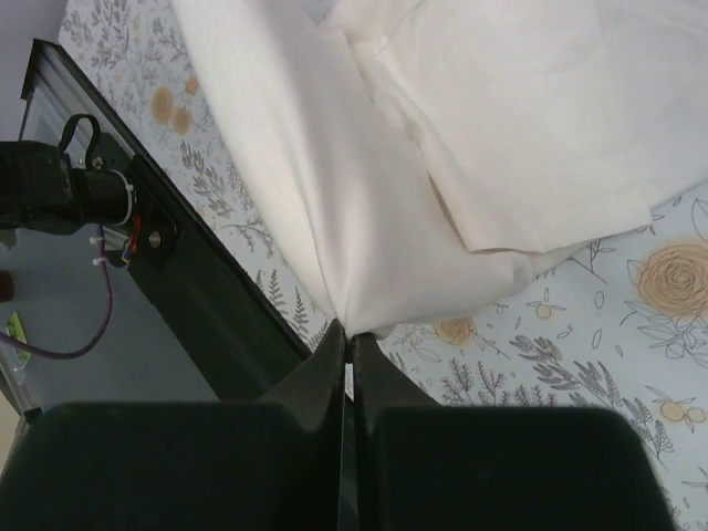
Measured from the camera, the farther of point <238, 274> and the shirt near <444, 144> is point <238, 274>.
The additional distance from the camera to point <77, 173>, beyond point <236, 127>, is 32.1 centimeters.
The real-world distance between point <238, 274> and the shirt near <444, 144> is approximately 24.7 centimeters.
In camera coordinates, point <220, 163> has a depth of 43.8 centimeters.
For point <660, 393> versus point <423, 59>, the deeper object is point <423, 59>.
